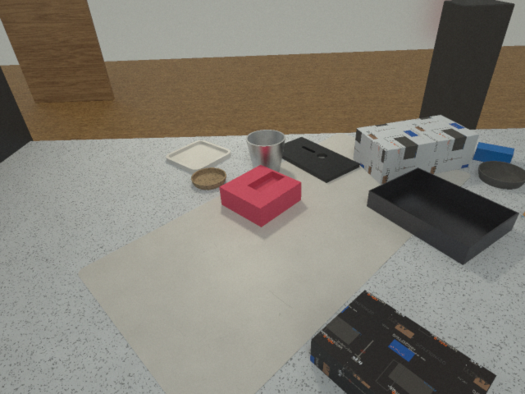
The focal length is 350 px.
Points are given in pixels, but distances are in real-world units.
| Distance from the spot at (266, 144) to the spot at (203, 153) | 17.2 cm |
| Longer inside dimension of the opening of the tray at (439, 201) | 18.6 cm |
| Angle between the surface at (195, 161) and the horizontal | 0 degrees |
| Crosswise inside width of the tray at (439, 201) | 13.5 cm |
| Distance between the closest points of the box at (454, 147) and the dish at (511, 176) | 2.0 cm |
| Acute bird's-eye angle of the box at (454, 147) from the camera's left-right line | 15 degrees |
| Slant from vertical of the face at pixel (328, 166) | 90 degrees |
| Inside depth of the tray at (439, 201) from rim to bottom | 3.3 cm |
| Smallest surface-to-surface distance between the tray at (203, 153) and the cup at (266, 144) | 7.9 cm |
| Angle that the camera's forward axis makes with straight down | 56 degrees |
